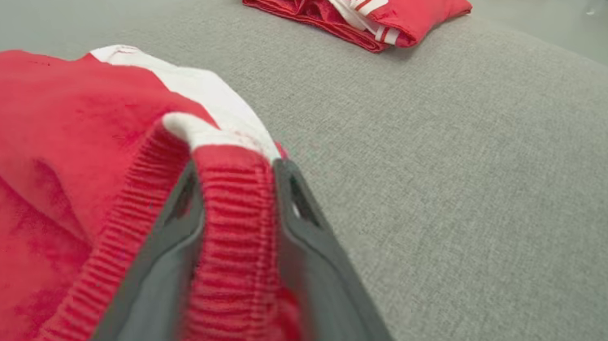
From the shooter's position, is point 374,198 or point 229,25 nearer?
point 374,198

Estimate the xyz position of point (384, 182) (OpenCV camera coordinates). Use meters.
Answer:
(0.042, 0.006, 0.227)

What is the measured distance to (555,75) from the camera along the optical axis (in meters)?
0.384

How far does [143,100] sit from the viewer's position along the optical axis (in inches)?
4.84

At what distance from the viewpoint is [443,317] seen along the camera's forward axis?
178 mm

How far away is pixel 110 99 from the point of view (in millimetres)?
119

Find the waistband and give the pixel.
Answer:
[230,228]

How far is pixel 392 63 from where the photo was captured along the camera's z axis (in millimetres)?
334

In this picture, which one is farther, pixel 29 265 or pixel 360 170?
pixel 360 170

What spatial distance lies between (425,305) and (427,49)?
0.839 ft

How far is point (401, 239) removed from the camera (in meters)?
0.200

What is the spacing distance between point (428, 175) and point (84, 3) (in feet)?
2.078

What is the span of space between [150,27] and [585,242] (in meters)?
0.341

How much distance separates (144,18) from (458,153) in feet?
0.955

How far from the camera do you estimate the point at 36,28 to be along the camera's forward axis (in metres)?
0.548

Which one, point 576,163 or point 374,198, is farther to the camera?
point 576,163

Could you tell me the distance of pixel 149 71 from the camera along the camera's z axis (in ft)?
0.485

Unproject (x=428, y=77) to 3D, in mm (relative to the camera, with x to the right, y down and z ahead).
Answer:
(96, -73, 326)
